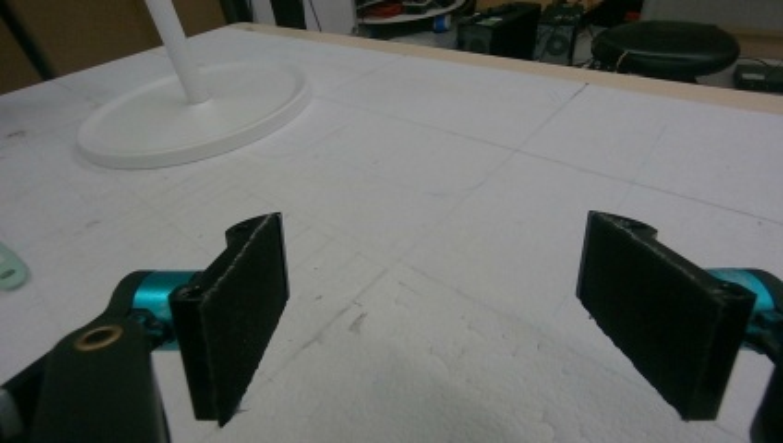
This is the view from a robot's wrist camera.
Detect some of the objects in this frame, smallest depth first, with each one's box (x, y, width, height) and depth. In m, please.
1. white round stand: [78, 65, 232, 103], 0.338 m
2. black round stool: [591, 20, 148, 63], 0.921 m
3. black computer tower: [534, 4, 50, 62], 1.484 m
4. black computer tower: [456, 2, 85, 57], 1.541 m
5. blue cylindrical object: [434, 15, 17, 18], 2.594 m

